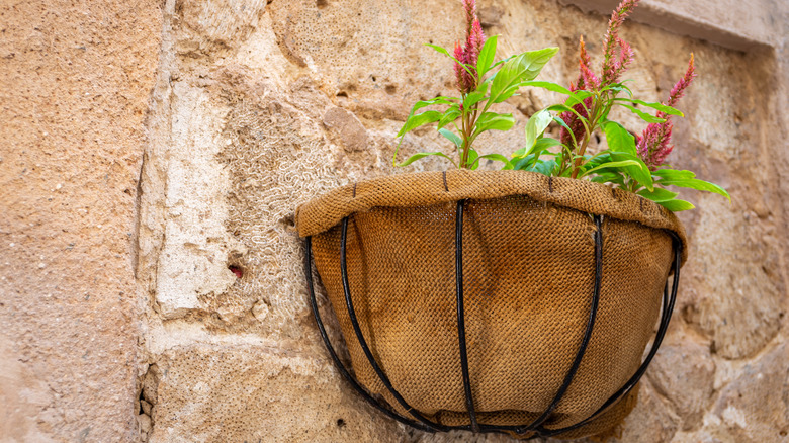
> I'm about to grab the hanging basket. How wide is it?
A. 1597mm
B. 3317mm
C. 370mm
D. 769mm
C
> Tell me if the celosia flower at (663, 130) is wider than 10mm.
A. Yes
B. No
A
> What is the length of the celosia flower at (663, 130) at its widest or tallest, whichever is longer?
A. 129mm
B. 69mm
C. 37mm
A
